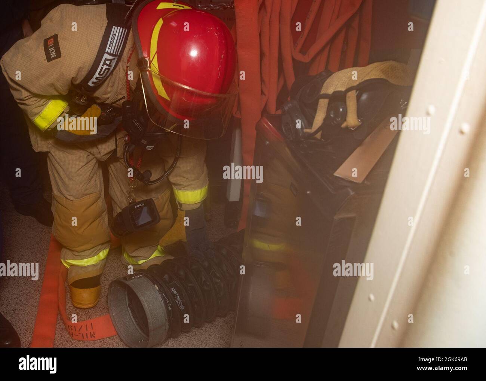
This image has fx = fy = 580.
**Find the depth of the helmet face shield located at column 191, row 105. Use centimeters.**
Maybe 177.9 cm.

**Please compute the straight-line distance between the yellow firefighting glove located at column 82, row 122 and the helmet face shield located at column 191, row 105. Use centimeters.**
Straight line: 38.5 cm.

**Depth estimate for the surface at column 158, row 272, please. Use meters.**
About 1.969 m from the camera.

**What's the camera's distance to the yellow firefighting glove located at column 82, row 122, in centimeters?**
That's 189.0 cm.

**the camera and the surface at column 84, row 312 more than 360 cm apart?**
no

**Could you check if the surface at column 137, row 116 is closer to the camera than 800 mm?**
no

